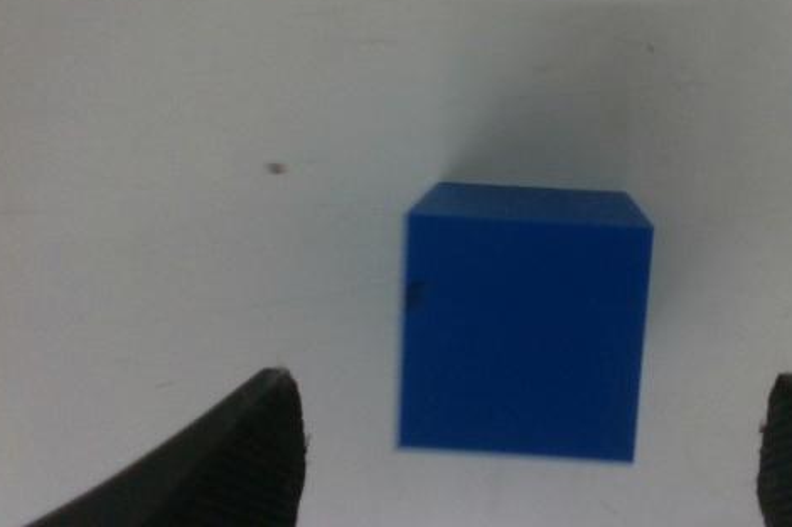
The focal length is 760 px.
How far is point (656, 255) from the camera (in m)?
0.199
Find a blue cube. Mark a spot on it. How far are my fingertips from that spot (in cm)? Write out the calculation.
Where the fingertips would meet: at (534, 425), depth ≈ 11.9 cm
Blue cube: at (526, 317), depth ≈ 15.2 cm
Forward = object depth − fingertip depth = 15.2 − 11.9 = 3.3 cm
Right of the fingertips ≈ 0.0 cm
Down from the fingertips ≈ -1.3 cm
Total distance = √(forward² + right² + down²) = √(3.3² + 0.0² + (-1.3)²) = 3.5 cm
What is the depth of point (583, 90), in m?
0.194
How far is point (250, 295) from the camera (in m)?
0.204
